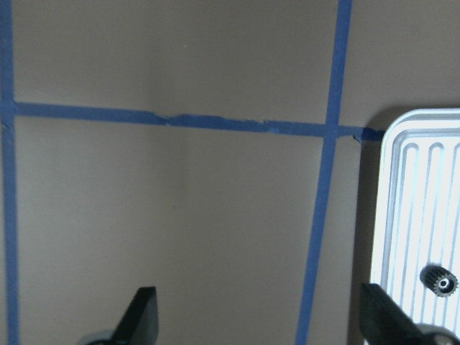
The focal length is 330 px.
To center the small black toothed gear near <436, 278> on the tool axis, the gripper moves 155 mm right and 41 mm down.
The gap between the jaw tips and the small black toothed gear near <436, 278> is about 193 mm.
